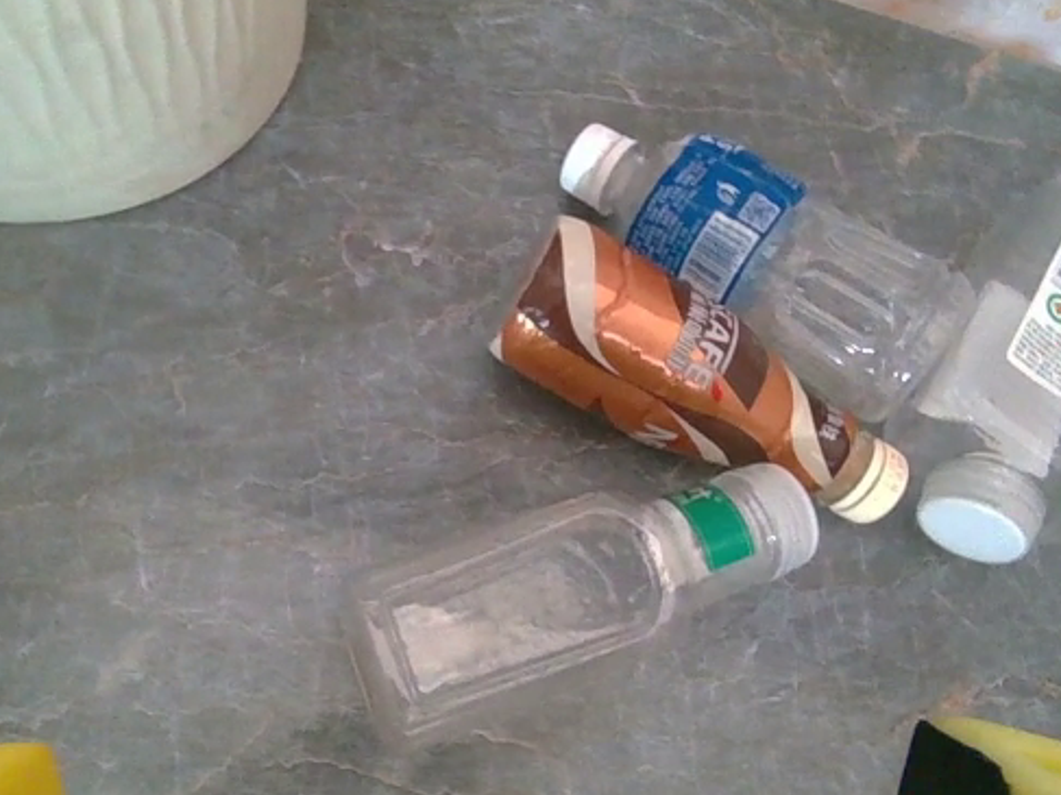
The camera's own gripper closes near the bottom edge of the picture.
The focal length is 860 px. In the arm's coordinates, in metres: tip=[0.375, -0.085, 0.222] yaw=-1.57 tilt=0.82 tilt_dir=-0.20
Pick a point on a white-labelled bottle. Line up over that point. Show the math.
White-labelled bottle: at (1038, 434)
Where the gripper would land: (364, 762)
Error right in the picture ≈ 0.237 m
Error up in the picture ≈ 0.109 m
Picture right, in the arm's axes = (cos(yaw), sin(yaw)) = (cos(-1.57), sin(-1.57)) = (0.001, -1.000)
Picture up, in the arm's axes = (-sin(yaw), cos(yaw)) = (1.000, 0.001)
Move = error right · picture right + error up · picture up = 0.237 · (0.001, -1.000) + 0.109 · (1.000, 0.001) = (0.109, -0.237) m
Target = tip + move = (0.375, -0.085) + (0.109, -0.237) = (0.484, -0.322) m
Distance to move = √(0.109² + (-0.237)²) = 0.261 m
Lined up before the move (within 0.02 m)? 0.261 ≥ 0.02, so no
